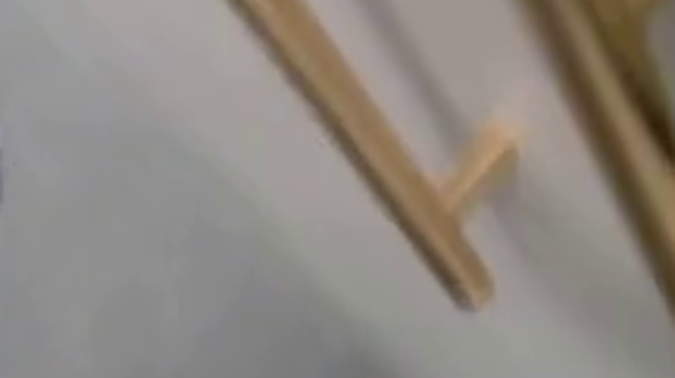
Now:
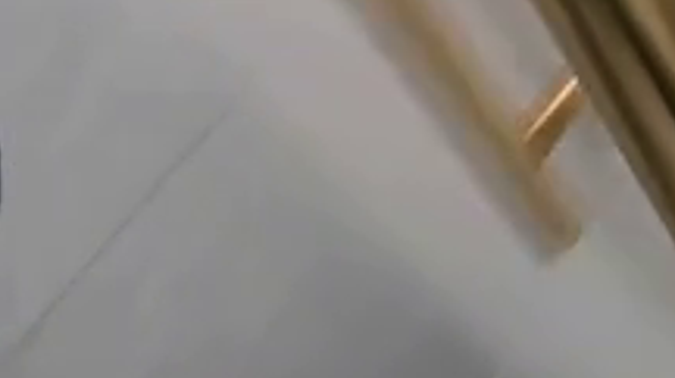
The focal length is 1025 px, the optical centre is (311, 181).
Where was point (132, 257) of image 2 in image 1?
[65, 280]
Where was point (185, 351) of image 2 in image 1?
[114, 371]
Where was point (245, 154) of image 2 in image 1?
[177, 182]
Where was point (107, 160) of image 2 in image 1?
[43, 187]
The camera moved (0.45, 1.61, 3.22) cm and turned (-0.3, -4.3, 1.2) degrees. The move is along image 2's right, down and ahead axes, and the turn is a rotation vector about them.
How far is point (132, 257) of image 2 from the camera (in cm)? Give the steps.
Match in image 1: (65, 280)
Lens distortion: small
Without the rotation = (65, 280) rotated by (0.3, 4.3, -1.2) degrees = (147, 277)
Shift in y = 277 - 257 = 20 px
Pixels from centre = 277 - 181 = 96 px
Depth = (focal length * move down - pixels from centre * move ahead) / shift = (1025 * 1.61 - 96 * 3.22) / 20 = (1650.25 - 309.12) / 20 = 1341.13 / 20 = 67.1 cm
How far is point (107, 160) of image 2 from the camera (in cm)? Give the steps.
Match in image 1: (43, 187)
Lens distortion: small
Without the rotation = (43, 187) rotated by (0.3, 4.3, -1.2) degrees = (124, 186)
Shift in y = 186 - 160 = 26 px
Pixels from centre = 186 - 181 = 5 px
Depth = (focal length * move down - pixels from centre * move ahead) / shift = (1025 * 1.61 - 5 * 3.22) / 26 = (1650.25 - 16.1) / 26 = 1634.15 / 26 = 62.9 cm
